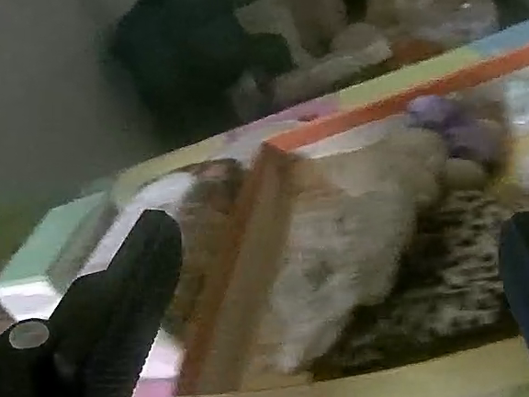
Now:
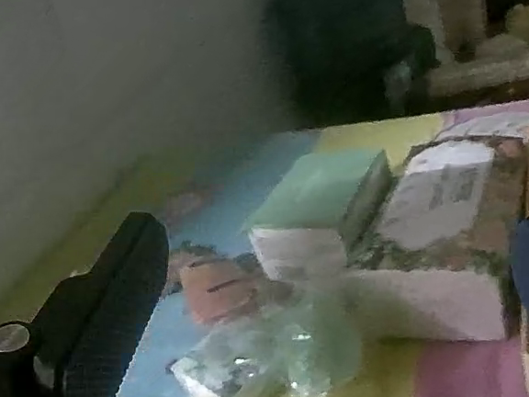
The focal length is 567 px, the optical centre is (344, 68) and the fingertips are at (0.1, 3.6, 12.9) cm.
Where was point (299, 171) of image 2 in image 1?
[43, 225]
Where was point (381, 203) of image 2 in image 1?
[92, 249]
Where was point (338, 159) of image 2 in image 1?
[75, 208]
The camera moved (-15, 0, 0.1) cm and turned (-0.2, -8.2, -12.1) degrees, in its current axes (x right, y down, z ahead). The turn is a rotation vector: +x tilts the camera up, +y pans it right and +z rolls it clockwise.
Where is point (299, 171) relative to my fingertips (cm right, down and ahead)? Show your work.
Match in image 1: (43, 225)
Lens distortion: too large to triangulate
Depth by eye: about 37.6 cm
Right of the camera = (x - centre x) * depth / focal length = (299 - 344) * 37.6 / 567 = -3.0 cm
Down from the camera = (y - centre y) * depth / focal length = (171 - 68) * 37.6 / 567 = 6.8 cm
From the fingertips = (right, down, depth) - fingertips = (-3.0, 6.8, 37.6) - (0.1, 3.6, 12.9) = (-3.1, 3.2, 24.7) cm
Would the fingertips close on that exact spot? no
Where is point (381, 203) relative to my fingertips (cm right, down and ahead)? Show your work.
Match in image 1: (92, 249)
Lens distortion: too large to triangulate
Depth by eye: about 34.3 cm
Right of the camera: about 2.3 cm
Down from the camera: about 8.4 cm
From the fingertips = (right, down, depth) - fingertips = (2.3, 8.4, 34.3) - (0.1, 3.6, 12.9) = (2.2, 4.8, 21.4) cm
Would the fingertips close on that exact spot? no
